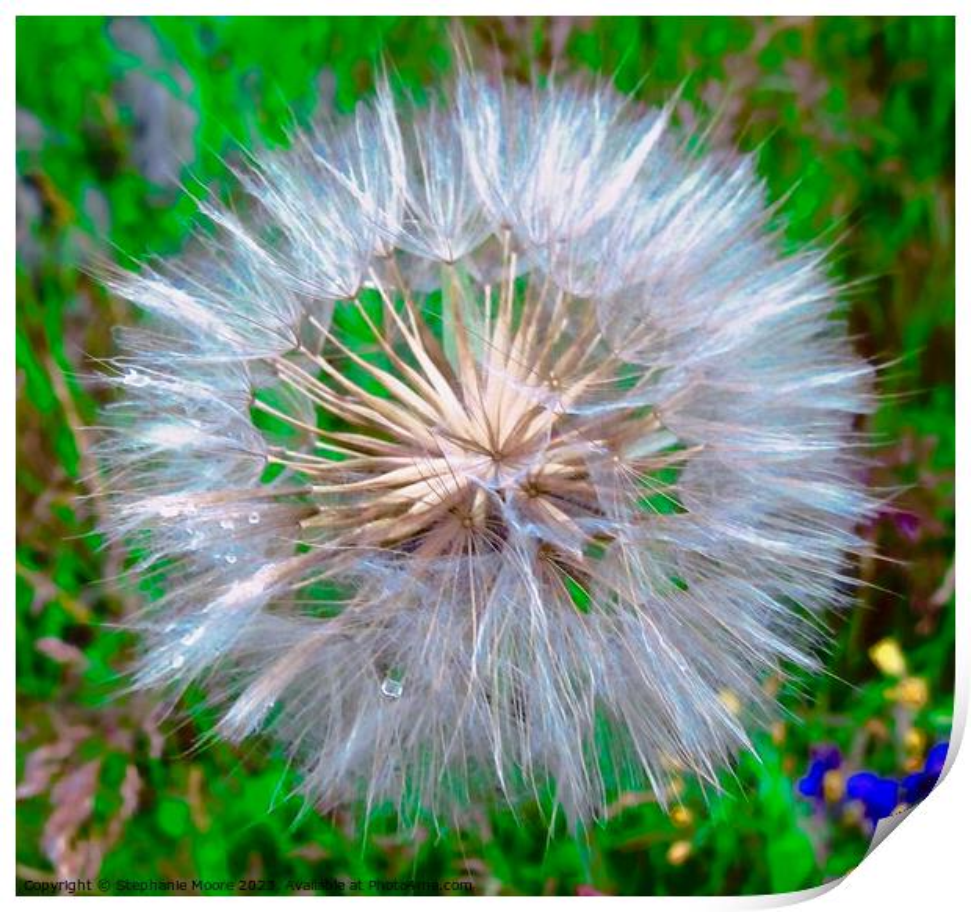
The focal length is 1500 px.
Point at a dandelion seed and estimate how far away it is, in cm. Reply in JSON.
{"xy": [489, 452], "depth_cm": 16.3}
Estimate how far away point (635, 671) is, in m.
0.16
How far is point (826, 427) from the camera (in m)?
0.17
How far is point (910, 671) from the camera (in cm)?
17.4
